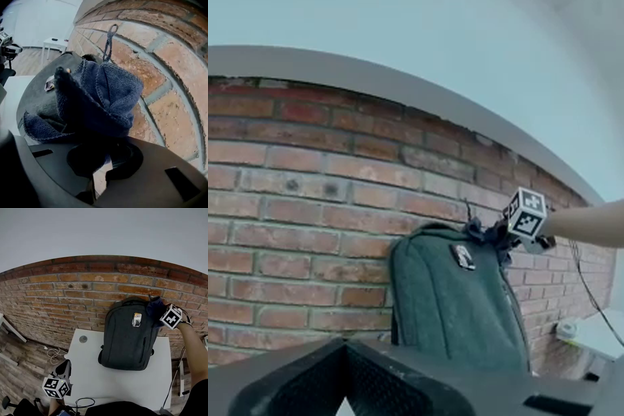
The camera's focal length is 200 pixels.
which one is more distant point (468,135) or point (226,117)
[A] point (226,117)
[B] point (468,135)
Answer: B
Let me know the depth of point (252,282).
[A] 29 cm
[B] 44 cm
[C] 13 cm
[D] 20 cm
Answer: A
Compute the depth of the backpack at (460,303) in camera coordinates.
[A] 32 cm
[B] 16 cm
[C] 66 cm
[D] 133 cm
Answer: A
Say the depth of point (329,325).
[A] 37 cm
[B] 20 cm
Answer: A
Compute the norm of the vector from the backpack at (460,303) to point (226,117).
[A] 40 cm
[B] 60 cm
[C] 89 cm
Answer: B
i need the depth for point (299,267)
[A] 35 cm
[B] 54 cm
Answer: A
